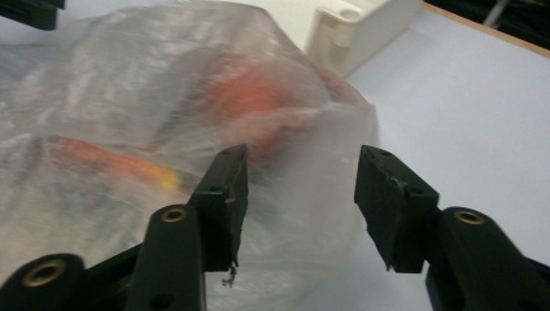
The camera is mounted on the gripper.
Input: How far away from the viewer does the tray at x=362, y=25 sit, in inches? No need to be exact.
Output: 9 in or so.
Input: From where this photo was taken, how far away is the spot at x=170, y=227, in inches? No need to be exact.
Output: Its depth is about 3 in.
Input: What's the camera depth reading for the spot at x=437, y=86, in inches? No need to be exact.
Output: 12 in from the camera.
